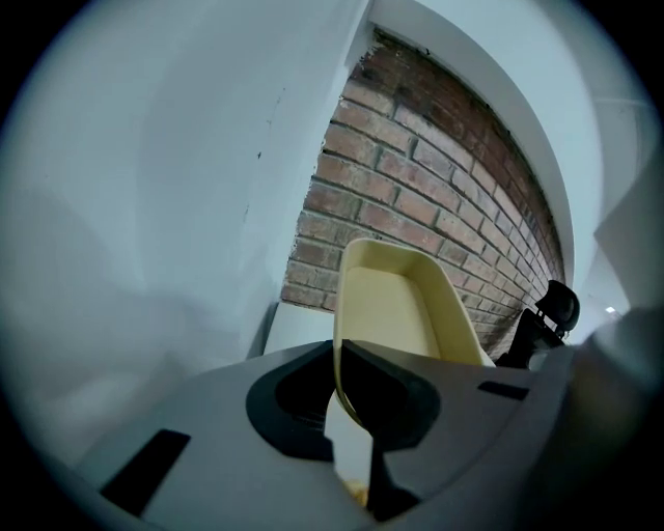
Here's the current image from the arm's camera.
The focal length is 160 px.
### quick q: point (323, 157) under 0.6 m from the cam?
Yes.

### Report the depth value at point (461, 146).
0.258 m.

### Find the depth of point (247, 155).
0.106 m.

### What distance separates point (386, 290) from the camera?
0.172 m.

